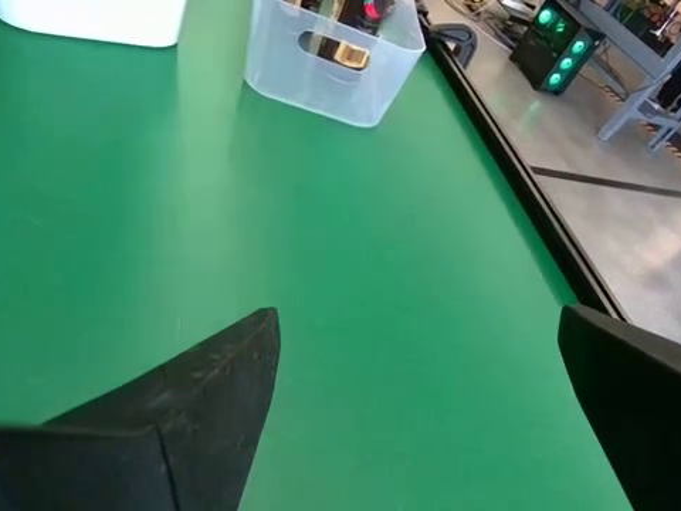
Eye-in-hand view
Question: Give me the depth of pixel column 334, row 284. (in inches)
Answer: 11.2 inches from the camera.

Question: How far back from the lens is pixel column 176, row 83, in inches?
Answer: It's about 14.3 inches away.

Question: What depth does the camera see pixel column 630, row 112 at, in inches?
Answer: I'd say 106.0 inches.

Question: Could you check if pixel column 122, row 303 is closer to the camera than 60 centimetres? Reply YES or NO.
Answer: YES

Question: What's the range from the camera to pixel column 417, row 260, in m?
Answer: Close to 0.324 metres.

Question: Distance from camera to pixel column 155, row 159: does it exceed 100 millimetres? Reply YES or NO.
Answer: YES

